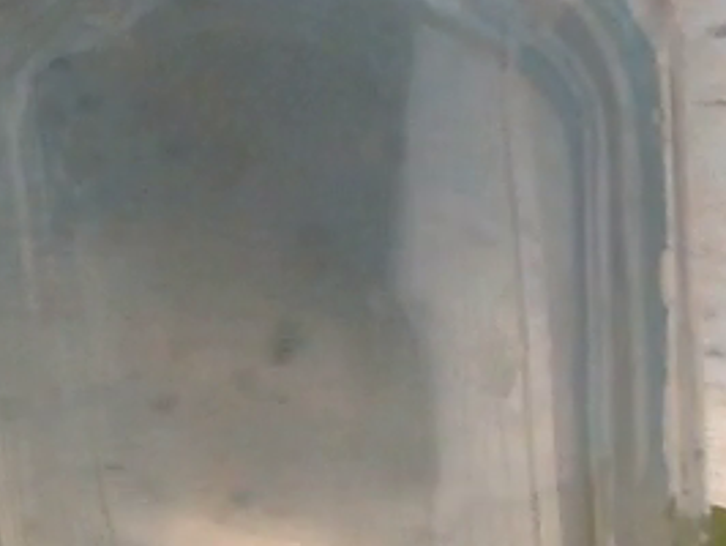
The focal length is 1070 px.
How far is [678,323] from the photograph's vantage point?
13.5cm

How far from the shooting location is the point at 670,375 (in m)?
0.134

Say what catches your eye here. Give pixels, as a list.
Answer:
- clear green-labelled plastic bottle [252, 328]

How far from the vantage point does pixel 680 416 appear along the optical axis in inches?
5.36

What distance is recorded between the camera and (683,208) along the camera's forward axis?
0.133 m

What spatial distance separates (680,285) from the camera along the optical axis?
0.134 metres
